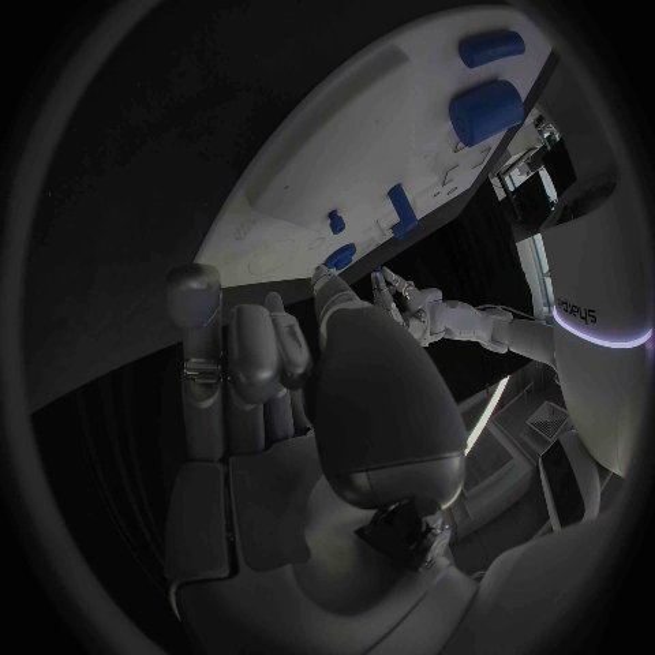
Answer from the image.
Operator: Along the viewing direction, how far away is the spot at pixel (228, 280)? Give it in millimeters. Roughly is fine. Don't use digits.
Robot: One hundred seventy-three millimetres
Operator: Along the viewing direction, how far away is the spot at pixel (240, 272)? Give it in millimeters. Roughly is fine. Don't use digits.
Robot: One hundred seventy-five millimetres
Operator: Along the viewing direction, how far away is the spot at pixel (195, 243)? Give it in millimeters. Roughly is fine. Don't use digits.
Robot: One hundred eight millimetres
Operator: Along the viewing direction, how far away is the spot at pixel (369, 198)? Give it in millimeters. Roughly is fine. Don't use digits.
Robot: One hundred fifty millimetres
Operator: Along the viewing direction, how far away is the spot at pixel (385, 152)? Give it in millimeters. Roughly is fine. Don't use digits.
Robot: Ninety-eight millimetres
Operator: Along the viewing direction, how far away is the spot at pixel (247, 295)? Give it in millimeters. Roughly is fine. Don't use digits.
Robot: Two hundred fifty-nine millimetres
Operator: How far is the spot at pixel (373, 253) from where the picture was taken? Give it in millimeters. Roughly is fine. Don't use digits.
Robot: Four hundred seventy millimetres
